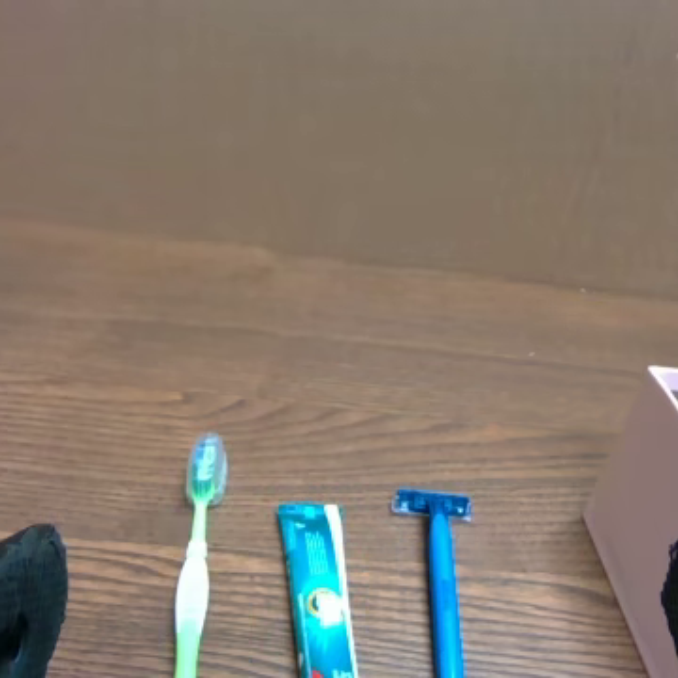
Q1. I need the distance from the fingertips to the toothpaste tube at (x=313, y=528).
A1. It measures 21.6 centimeters.

